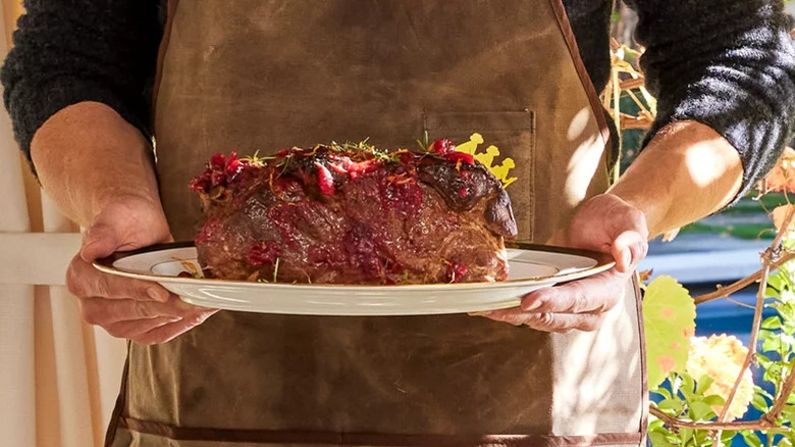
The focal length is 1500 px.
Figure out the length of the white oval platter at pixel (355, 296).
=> 0.4 metres
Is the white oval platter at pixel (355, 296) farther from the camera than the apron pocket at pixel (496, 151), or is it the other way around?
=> The apron pocket
